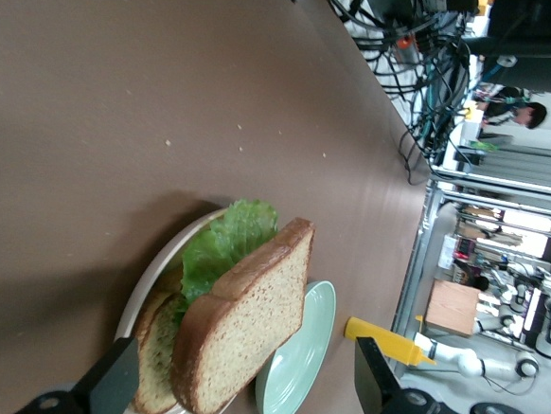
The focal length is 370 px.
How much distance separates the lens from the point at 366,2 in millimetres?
462

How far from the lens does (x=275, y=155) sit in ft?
1.189

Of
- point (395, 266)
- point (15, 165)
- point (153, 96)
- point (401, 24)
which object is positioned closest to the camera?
point (15, 165)

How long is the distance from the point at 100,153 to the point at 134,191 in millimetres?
34

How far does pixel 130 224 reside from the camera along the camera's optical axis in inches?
8.97

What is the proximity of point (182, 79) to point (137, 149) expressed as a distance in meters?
0.056

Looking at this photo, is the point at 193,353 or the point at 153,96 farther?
the point at 153,96

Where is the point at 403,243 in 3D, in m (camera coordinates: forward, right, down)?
(1.186, 0.413, 0.119)

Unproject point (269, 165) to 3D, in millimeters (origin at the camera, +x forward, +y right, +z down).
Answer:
(356, -6, -40)

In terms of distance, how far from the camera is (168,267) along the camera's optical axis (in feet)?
0.799

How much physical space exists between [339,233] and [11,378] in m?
0.472

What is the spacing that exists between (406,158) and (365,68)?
438mm

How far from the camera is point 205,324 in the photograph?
200mm

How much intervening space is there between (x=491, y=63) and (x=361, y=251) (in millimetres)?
543

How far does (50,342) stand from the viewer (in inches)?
7.84

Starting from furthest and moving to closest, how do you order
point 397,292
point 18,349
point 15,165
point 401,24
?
1. point 397,292
2. point 401,24
3. point 18,349
4. point 15,165

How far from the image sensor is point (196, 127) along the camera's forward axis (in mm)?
259

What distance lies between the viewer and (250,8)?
27.9cm

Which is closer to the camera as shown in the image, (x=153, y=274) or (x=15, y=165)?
(x=15, y=165)

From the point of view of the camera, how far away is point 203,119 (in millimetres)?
263

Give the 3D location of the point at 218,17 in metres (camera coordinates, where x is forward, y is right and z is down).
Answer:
(0.252, -0.040, -0.131)

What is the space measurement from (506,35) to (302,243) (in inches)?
30.07

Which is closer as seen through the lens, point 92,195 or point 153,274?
point 92,195
